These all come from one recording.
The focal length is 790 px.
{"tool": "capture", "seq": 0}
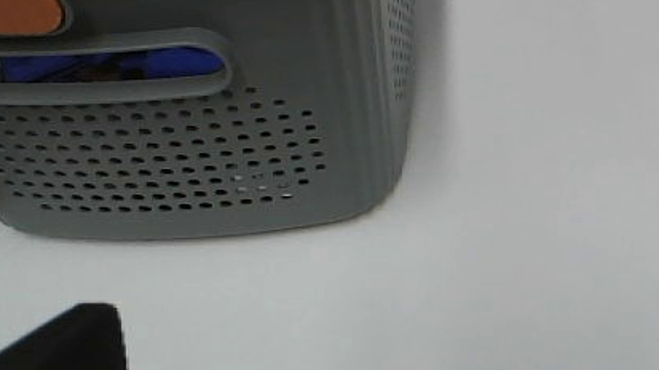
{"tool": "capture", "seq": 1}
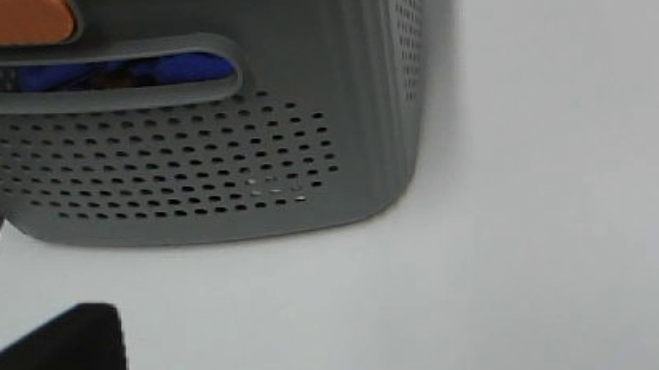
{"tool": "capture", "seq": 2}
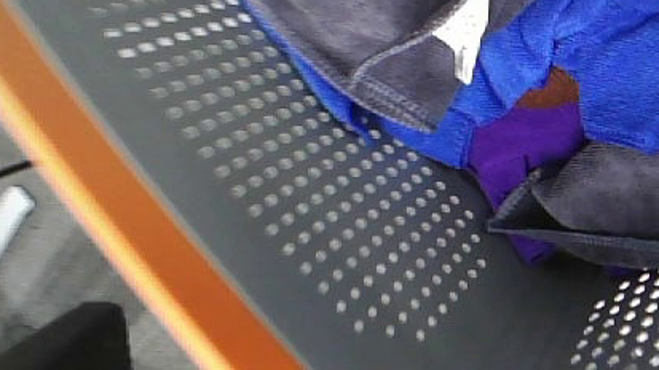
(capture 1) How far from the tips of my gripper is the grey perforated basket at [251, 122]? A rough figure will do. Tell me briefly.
25cm in a straight line.
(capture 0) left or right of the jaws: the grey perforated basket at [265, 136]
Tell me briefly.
Left, that's it.
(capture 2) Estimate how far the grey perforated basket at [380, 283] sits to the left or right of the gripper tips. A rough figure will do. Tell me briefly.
That's 2cm to the left.
